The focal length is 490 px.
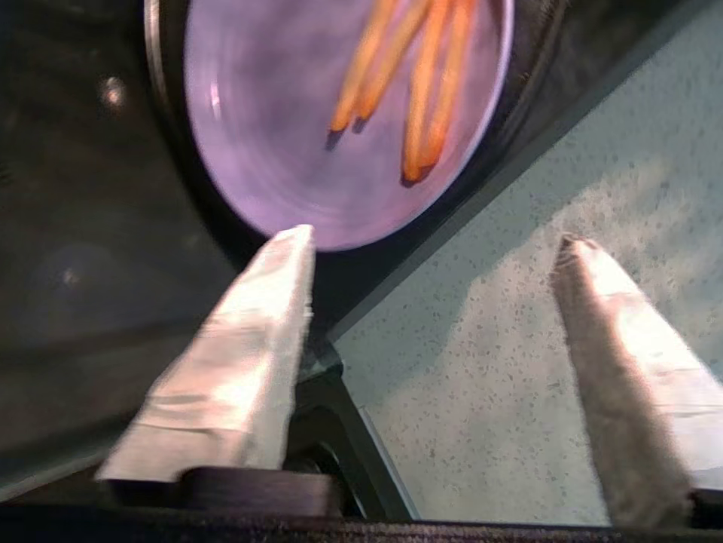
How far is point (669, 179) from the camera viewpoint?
0.23 metres

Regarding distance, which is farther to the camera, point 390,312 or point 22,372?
point 390,312

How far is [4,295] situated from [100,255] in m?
0.06

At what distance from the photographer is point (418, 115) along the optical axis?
0.24 m

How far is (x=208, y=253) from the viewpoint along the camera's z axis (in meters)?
0.34

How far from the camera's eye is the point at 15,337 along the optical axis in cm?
24.9

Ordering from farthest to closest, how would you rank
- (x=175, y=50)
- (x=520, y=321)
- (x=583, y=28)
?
(x=175, y=50) → (x=520, y=321) → (x=583, y=28)

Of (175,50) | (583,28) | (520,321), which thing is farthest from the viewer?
(175,50)

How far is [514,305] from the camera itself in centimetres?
27.7

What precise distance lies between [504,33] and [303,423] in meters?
0.24

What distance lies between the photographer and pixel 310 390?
12.70 inches

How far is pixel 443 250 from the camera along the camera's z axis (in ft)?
1.00

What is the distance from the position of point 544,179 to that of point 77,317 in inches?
10.47

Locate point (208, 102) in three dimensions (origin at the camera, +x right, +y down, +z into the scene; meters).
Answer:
(-0.095, -0.106, 0.310)

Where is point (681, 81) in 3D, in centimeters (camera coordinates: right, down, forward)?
(14.9, -8.8, 21.7)

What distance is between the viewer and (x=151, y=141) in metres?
0.35

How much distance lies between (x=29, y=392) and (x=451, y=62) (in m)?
0.25

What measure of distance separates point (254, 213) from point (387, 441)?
178 millimetres

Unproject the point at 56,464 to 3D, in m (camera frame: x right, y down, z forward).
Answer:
(-0.127, 0.080, 0.208)

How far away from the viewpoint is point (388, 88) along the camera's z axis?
9.89 inches

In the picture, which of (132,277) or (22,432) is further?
(132,277)

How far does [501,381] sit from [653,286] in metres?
0.10

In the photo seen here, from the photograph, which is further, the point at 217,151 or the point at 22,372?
the point at 217,151
